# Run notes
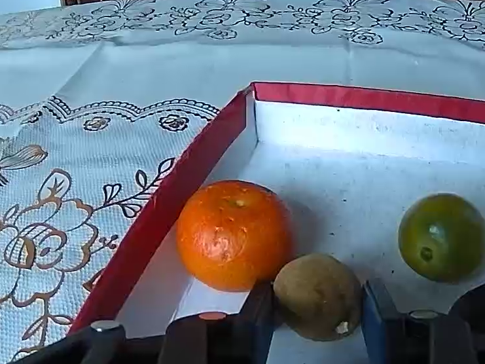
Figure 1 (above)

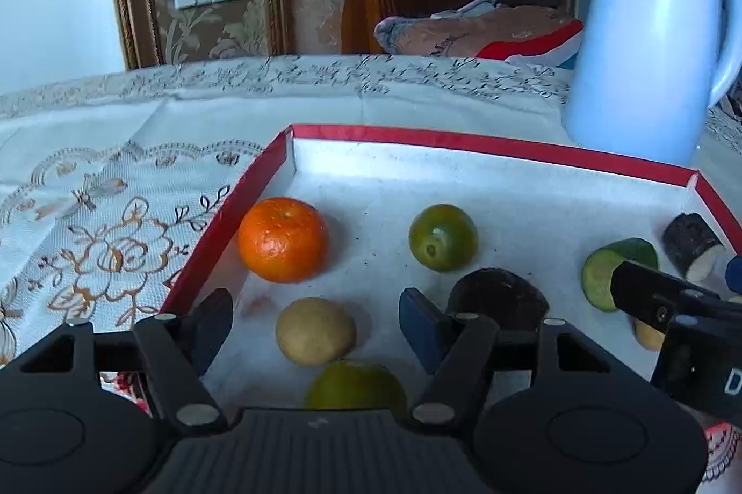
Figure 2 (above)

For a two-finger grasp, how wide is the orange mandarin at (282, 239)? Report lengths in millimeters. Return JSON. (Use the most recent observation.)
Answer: {"value_mm": 41}
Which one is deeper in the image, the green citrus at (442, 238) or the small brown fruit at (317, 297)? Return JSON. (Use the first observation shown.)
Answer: {"value": "green citrus"}
